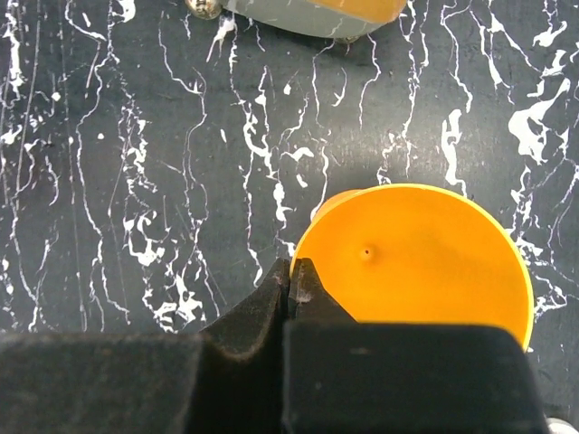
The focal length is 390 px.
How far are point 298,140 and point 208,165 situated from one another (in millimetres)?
73

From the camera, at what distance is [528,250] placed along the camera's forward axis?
0.27m

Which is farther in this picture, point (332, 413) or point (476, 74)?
point (476, 74)

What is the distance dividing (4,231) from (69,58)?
159mm

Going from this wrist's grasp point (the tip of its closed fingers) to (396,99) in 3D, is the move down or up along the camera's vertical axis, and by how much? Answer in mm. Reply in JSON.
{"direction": "up", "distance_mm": 104}

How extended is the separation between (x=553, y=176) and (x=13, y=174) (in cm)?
42.5

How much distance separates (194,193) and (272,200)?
63 millimetres

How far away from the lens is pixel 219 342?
7.4 centimetres

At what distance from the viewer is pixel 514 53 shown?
0.850ft

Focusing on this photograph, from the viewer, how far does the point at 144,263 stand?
329 mm

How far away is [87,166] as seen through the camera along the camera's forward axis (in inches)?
12.91

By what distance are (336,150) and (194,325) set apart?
184 millimetres

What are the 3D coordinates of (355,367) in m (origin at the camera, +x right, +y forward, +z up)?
(0.005, 0.031, -0.012)

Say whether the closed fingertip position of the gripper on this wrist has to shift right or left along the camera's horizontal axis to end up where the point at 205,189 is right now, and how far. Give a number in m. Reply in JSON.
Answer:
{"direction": "left", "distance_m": 0.066}

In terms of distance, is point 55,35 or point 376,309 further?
point 55,35

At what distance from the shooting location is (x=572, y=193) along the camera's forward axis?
0.859 ft

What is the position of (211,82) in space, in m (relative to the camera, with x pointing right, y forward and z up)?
(-0.059, 0.300, 0.101)

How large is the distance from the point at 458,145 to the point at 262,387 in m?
0.26

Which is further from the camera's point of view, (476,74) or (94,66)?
(94,66)

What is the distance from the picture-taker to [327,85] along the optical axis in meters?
0.28

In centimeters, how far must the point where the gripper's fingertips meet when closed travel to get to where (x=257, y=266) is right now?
16.5

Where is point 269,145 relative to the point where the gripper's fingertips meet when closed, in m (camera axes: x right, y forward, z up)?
(-0.016, 0.149, 0.073)

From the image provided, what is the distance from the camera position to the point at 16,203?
34.4 centimetres

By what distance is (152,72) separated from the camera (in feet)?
1.01

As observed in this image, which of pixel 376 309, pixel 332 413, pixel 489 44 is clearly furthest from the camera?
pixel 489 44

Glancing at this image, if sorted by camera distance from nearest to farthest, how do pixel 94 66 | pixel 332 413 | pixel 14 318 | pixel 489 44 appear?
pixel 332 413
pixel 489 44
pixel 94 66
pixel 14 318

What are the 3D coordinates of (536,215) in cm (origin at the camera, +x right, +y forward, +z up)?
(17.7, 26.8, 0.1)
